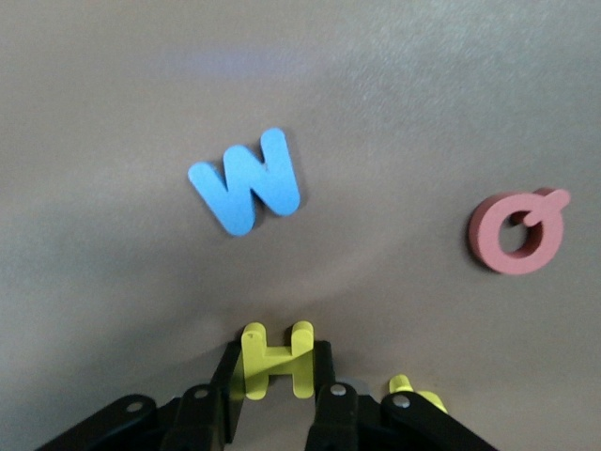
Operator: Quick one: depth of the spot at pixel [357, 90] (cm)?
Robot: 14 cm.
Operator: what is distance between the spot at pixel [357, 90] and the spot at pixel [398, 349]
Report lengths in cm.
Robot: 11 cm.
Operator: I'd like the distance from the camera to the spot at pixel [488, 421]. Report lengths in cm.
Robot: 16 cm.
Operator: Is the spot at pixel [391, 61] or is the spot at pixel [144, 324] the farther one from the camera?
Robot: The spot at pixel [144, 324].
